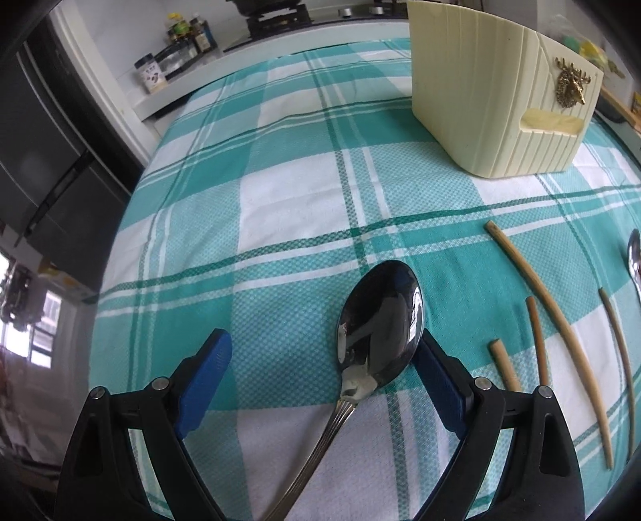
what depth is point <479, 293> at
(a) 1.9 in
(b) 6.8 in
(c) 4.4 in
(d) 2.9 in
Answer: c
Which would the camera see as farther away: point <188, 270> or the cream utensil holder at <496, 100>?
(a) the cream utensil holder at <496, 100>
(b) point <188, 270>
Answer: b
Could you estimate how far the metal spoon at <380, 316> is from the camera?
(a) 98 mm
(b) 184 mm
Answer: a
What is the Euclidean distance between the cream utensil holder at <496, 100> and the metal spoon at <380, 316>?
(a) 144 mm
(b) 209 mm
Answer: a
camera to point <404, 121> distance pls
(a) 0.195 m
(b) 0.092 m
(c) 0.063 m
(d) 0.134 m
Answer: a
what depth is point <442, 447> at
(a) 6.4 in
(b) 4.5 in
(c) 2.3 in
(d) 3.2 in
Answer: d
